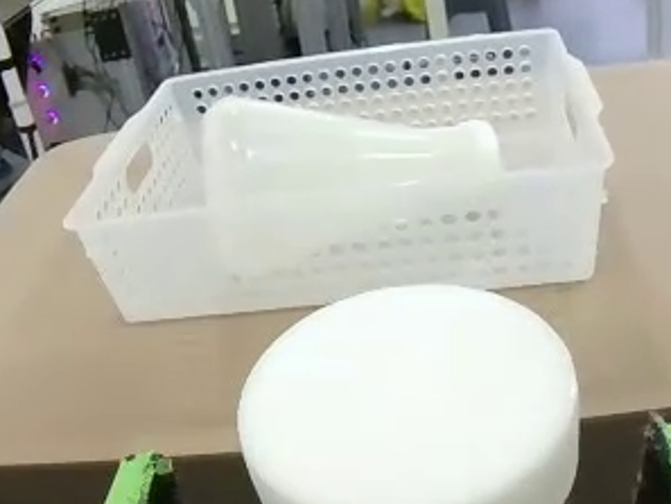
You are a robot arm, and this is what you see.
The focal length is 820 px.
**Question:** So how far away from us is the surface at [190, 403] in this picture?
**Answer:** That's 39.9cm.

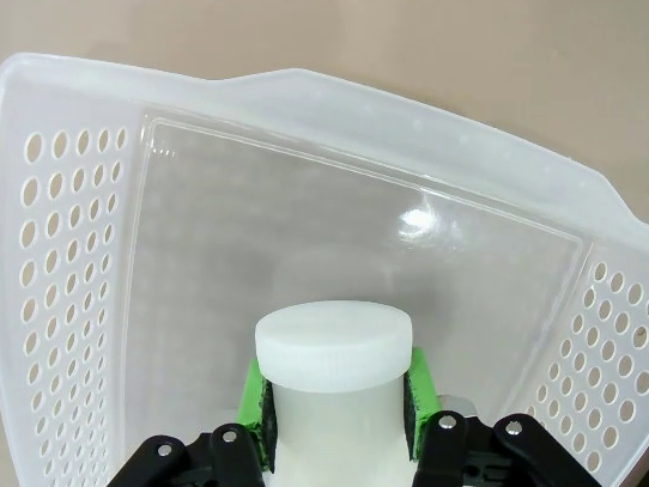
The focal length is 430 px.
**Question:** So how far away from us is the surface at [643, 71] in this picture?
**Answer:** That's 14.5cm.

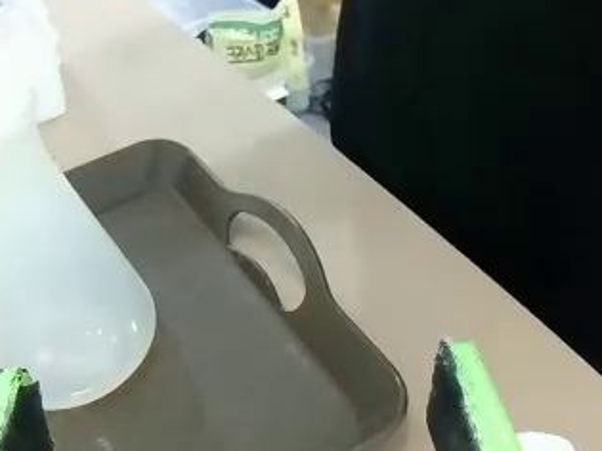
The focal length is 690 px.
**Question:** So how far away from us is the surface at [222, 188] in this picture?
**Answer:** That's 44.0cm.

